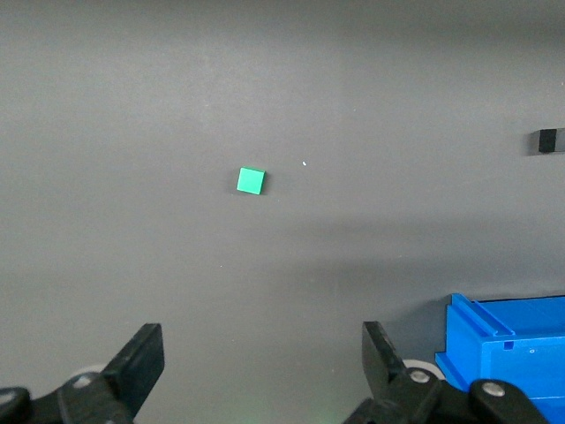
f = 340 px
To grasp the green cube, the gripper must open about 4cm.
